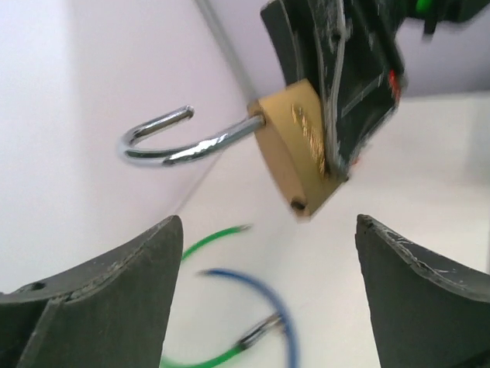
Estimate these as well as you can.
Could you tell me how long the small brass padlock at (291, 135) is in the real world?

about 64 mm

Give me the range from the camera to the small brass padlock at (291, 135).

about 168 mm

